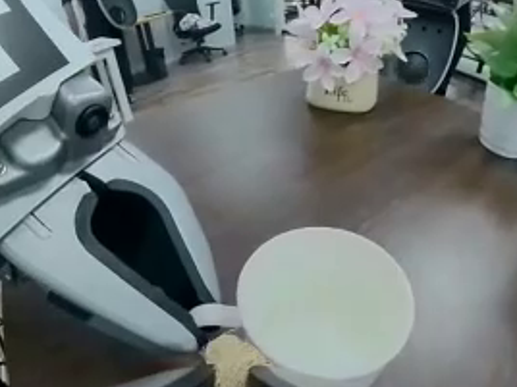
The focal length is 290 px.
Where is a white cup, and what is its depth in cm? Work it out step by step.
Pixel: (326, 301)
Opposite edges: (248, 263), (403, 345)
Size in pixels = sqrt((403 - 248)**2 + (345 - 263)**2) = 175 px
Actual size ~ 7.9 cm
Depth = focal length * actual size / size in pixels = 290 * 7.9 / 175 = 13.1 cm
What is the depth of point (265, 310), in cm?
13.1
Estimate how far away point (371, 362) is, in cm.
10.1
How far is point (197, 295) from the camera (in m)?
0.145
